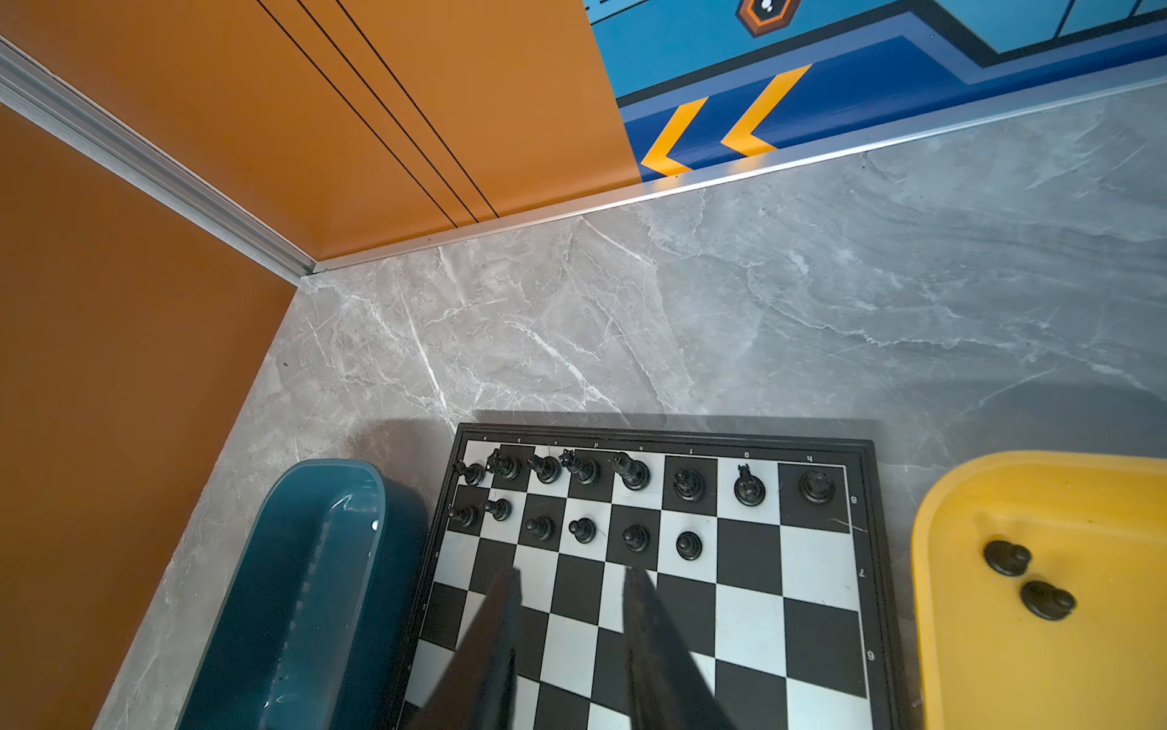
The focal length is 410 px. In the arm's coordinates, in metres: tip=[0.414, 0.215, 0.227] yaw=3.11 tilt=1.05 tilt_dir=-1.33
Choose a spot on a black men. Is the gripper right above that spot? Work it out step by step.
Black men: pixel (633, 472)
Spot straight below the gripper: (703, 596)
Offset right in the image ≈ -0.029 m
Offset up in the image ≈ 0.066 m
Image right, in the arm's axes = (cos(yaw), sin(yaw)) = (cos(3.11), sin(3.11)) = (-1.000, 0.032)
Image up, in the arm's axes = (-sin(yaw), cos(yaw)) = (-0.032, -1.000)
Move = offset right × image right + offset up × image up = -0.029 × (-1.000, 0.032) + 0.066 × (-0.032, -1.000) = (0.027, -0.067) m
Target = tip + move = (0.414, 0.215) + (0.027, -0.067) = (0.441, 0.148) m
Length of the move = √(0.027² + (-0.067)²) = 0.072 m
Lined up (within 0.02 m)? 0.072 ≥ 0.02, so no
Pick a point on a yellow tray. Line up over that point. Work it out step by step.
Yellow tray: pixel (1011, 462)
Spot straight below the gripper: (703, 596)
Offset right in the image ≈ 0.146 m
Offset up in the image ≈ 0.046 m
Image right, in the arm's axes = (cos(yaw), sin(yaw)) = (cos(3.11), sin(3.11)) = (-1.000, 0.032)
Image up, in the arm's axes = (-sin(yaw), cos(yaw)) = (-0.032, -1.000)
Move = offset right × image right + offset up × image up = 0.146 × (-1.000, 0.032) + 0.046 × (-0.032, -1.000) = (-0.147, -0.041) m
Target = tip + move = (0.414, 0.215) + (-0.147, -0.041) = (0.267, 0.174) m
Length of the move = √((-0.147)² + (-0.041)²) = 0.153 m
Lined up before the move (within 0.02 m)? 0.153 ≥ 0.02, so no
